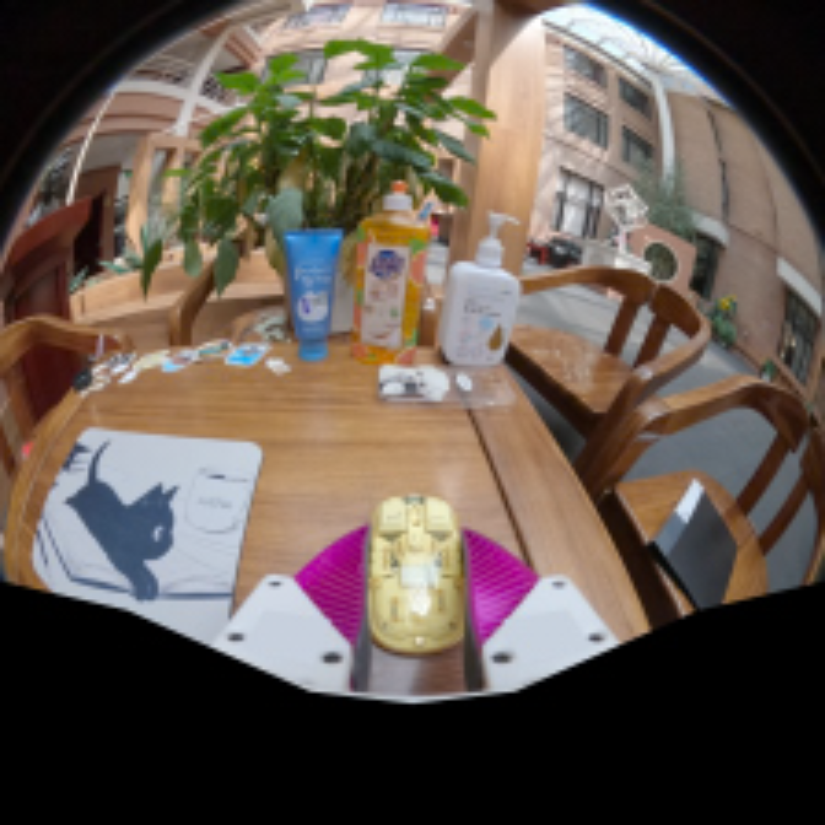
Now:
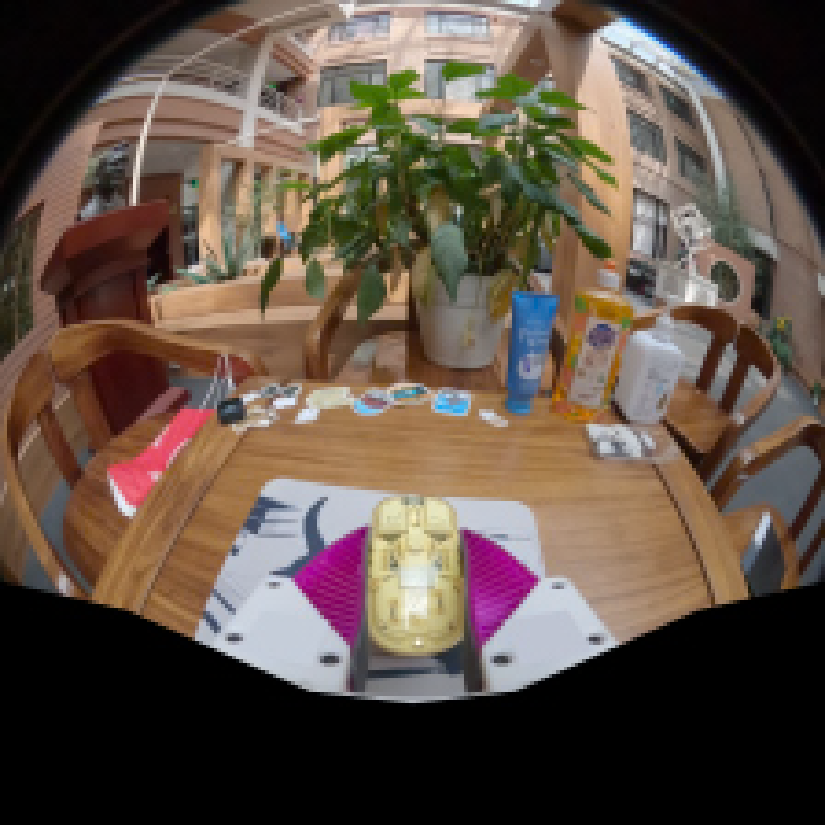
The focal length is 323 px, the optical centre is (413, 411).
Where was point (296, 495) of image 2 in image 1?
[98, 441]
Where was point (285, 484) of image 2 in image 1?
[95, 433]
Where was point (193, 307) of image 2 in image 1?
[110, 298]
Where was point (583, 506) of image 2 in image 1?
[333, 451]
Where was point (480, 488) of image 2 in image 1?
[225, 429]
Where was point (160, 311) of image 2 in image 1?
[83, 305]
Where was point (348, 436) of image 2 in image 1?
[146, 390]
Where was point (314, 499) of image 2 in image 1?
[104, 442]
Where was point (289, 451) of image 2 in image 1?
[105, 407]
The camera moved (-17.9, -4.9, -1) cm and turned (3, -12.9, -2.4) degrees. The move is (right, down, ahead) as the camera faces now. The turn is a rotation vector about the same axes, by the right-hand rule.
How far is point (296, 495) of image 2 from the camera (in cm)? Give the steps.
Same point in image 1: (98, 441)
Lens distortion: too large to triangulate
Depth ≈ 28.9 cm
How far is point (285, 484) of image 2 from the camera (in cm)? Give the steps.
Same point in image 1: (95, 433)
Lens distortion: too large to triangulate
Depth ≈ 30.0 cm
